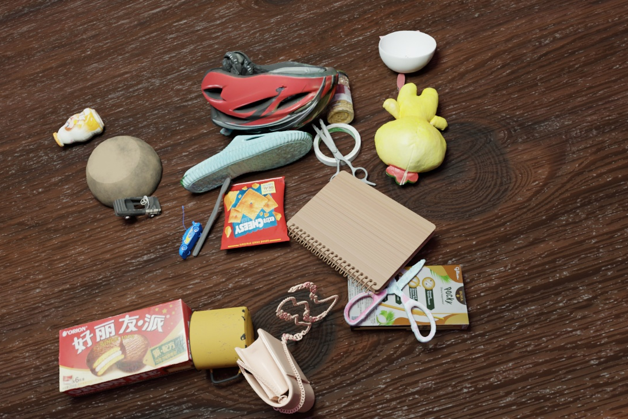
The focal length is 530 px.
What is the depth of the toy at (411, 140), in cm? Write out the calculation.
Edge pixels: (411, 82), (411, 183)
True size ≈ 19.0 cm
Size in pixels = 183 − 82 = 101 px
Distance = focal length × true size / size in pixels = 530 × 19.0 / 101 = 99.7 cm
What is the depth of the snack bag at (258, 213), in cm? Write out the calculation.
Edge pixels: (255, 180), (254, 245)
True size ≈ 12.5 cm
Size in pixels = √((255 − 254)² + (245 − 180)²) = 65 px
Distance = focal length × true size / size in pixels = 530 × 12.5 / 65 = 101.9 cm
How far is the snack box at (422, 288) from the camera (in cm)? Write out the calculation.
Edge pixels: (349, 312), (466, 295)
True size ≈ 19.9 cm
Size in pixels = √((466 − 349)² + (312 − 295)²) = 118 px
Distance = focal length × true size / size in pixels = 530 × 19.9 / 118 = 89.4 cm
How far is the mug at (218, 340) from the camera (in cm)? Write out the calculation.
Edge pixels: (219, 308), (219, 383)
True size ≈ 12.6 cm
Size in pixels = 383 − 308 = 75 px
Distance = focal length × true size / size in pixels = 530 × 12.6 / 75 = 89.0 cm
